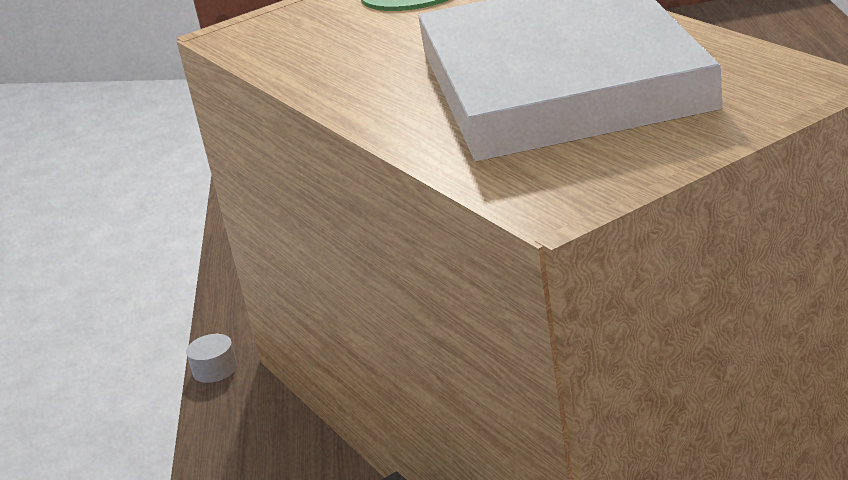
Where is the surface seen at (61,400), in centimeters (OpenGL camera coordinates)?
(-70.1, -31.0, -256.3)

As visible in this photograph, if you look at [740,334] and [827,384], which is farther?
[827,384]

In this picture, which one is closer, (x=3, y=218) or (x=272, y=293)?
(x=272, y=293)

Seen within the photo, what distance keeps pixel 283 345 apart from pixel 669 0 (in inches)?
38.20

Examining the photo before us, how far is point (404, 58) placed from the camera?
100.3 cm

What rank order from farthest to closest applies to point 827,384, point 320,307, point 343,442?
point 343,442 > point 320,307 > point 827,384

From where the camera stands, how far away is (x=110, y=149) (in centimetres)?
359.7

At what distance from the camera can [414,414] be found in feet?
3.23

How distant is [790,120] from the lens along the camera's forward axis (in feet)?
2.66

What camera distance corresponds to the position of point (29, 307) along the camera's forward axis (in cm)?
290.3

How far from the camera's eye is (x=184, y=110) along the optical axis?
3.76 metres

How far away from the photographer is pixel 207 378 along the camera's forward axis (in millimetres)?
1260

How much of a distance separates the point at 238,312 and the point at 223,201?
8.50 inches

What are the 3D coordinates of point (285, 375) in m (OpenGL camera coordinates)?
(-0.128, -0.125, -1.226)

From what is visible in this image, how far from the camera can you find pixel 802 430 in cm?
90.7

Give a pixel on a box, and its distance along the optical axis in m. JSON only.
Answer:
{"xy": [564, 70], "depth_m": 0.854}

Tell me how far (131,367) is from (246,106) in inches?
66.57

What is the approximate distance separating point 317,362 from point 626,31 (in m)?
0.41
